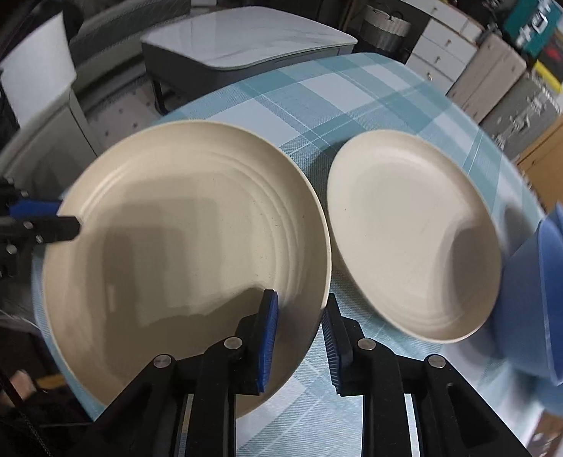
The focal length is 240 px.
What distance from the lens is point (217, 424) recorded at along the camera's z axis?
41 millimetres

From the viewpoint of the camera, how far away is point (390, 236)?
185 mm

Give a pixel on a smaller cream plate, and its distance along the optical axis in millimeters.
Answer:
(410,230), 191 millimeters

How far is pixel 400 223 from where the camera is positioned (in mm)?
192

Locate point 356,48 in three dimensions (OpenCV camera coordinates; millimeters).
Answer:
(519, -1352, 1299)

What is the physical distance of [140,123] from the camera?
2.545ft

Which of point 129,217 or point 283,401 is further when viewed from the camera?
point 129,217

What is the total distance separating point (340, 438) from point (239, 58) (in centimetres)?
65.0

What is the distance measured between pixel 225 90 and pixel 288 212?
0.643 ft

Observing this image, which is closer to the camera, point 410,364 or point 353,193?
point 410,364

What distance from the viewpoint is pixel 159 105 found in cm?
77.3

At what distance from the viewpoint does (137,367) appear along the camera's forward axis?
0.353ft

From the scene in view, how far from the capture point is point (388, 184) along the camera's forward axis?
0.207 meters

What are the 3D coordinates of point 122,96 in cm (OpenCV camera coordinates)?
(-82.3, -68.2, 85.3)

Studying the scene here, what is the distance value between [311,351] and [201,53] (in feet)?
2.135

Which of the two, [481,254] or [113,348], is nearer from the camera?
[113,348]

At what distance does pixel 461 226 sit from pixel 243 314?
23.2cm

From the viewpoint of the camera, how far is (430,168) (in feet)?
0.731
